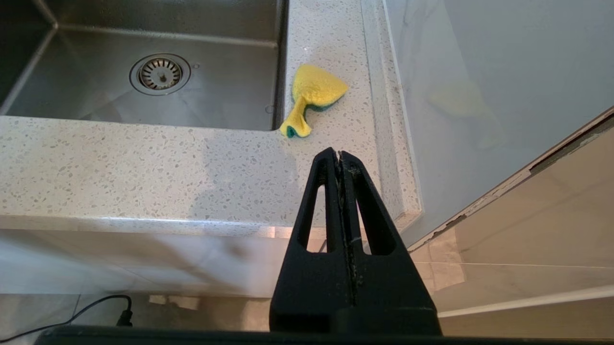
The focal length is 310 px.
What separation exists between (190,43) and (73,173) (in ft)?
1.56

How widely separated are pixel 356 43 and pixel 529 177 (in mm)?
302

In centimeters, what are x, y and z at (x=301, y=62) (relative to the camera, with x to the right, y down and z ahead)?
(-1.0, -13.4, 37.5)

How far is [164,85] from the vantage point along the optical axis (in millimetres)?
611

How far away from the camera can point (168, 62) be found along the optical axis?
63.7 centimetres

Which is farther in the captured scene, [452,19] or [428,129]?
[428,129]

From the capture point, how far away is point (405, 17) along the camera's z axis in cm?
31.3

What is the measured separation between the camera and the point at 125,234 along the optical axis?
0.30 m

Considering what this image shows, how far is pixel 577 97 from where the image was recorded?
131mm

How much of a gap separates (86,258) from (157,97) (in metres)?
0.33

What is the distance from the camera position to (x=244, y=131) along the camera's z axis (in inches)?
12.62

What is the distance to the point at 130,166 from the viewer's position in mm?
291

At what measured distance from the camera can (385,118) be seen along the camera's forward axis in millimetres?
317

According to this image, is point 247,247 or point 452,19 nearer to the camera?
point 452,19

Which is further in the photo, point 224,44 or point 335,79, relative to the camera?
point 224,44

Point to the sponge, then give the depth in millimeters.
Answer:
[314, 93], 327 millimeters

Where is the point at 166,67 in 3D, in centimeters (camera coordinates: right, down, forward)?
(-29.3, -21.7, 63.2)

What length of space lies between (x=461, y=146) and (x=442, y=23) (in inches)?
4.01
